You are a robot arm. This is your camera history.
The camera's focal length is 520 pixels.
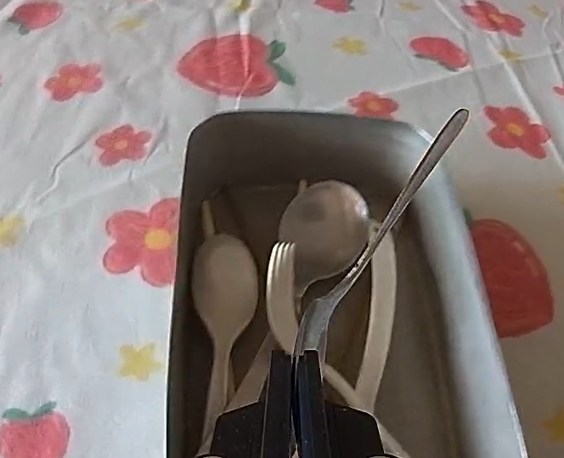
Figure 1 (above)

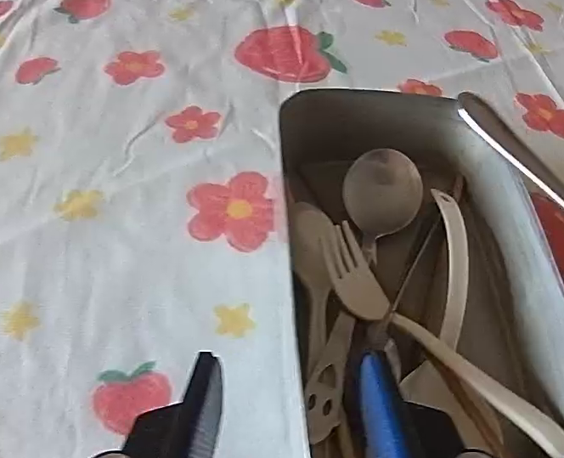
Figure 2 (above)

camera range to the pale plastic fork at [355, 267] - 10 in
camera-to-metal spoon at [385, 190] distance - 11 in
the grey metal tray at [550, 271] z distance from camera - 8 in
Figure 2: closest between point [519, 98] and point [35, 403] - point [35, 403]
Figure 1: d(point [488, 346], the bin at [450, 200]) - 3 in
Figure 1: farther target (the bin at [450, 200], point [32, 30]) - point [32, 30]
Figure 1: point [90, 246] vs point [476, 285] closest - point [476, 285]
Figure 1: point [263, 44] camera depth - 15 in
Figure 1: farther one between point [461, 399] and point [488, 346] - point [461, 399]
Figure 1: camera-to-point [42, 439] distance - 8 in
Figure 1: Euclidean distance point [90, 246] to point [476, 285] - 7 in
